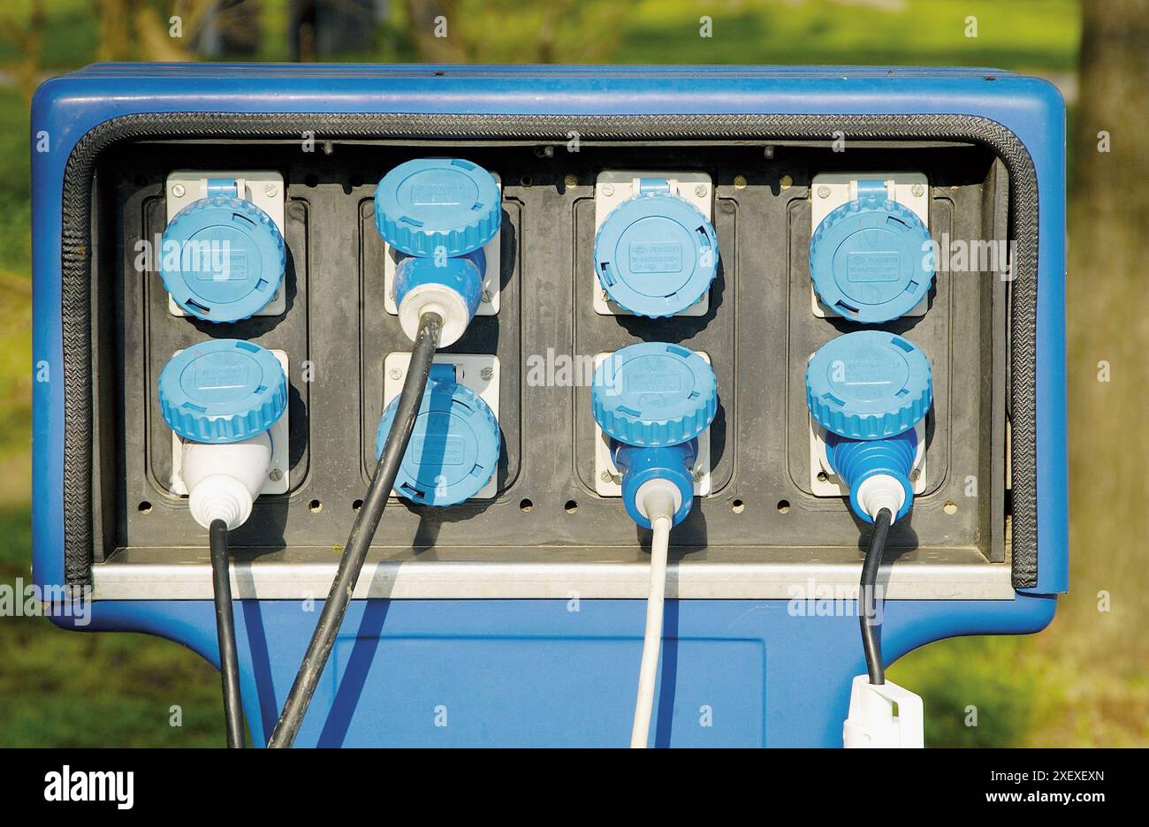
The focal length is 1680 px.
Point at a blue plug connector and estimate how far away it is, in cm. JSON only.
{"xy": [870, 416], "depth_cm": 101.9}
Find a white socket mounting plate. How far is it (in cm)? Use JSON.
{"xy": [628, 190], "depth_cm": 107.4}
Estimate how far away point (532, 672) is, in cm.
105.8
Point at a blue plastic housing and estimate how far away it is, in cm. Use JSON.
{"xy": [554, 642], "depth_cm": 105.5}
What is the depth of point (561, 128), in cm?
102.1
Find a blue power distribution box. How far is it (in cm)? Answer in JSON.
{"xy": [529, 354], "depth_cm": 108.5}
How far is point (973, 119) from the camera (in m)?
1.025
